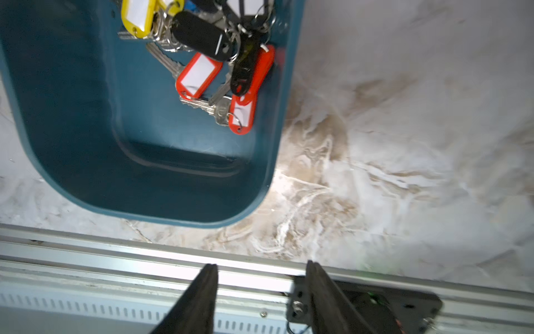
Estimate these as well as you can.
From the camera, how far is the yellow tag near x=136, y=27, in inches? Somewhere near 5.8 in.
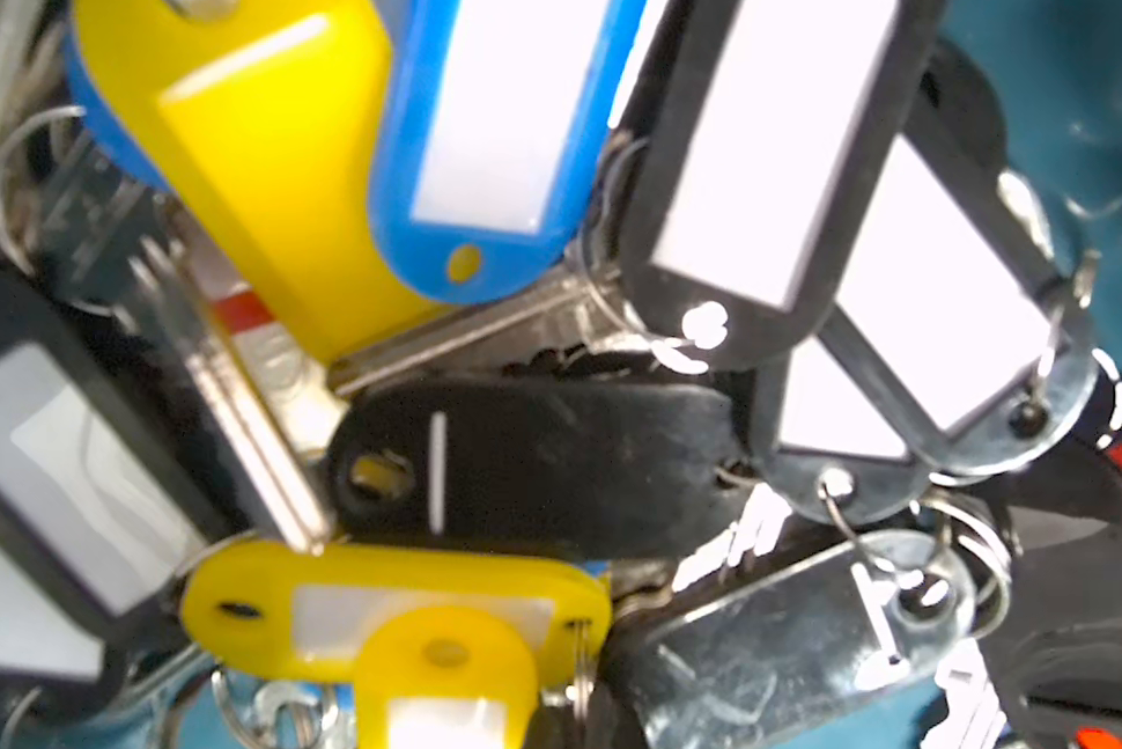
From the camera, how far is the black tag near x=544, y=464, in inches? Somewhere near 3.4 in.
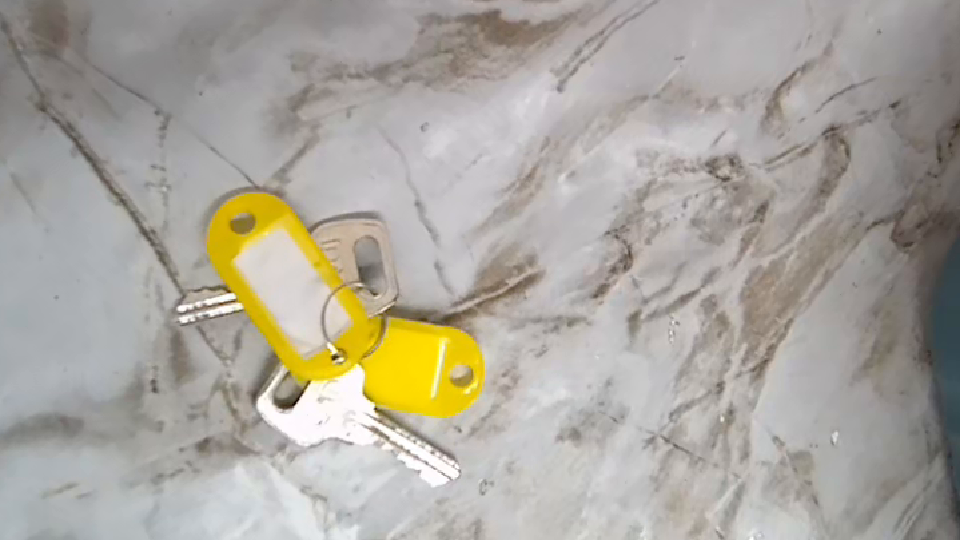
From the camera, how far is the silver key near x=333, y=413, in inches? Somewhere near 8.9 in.
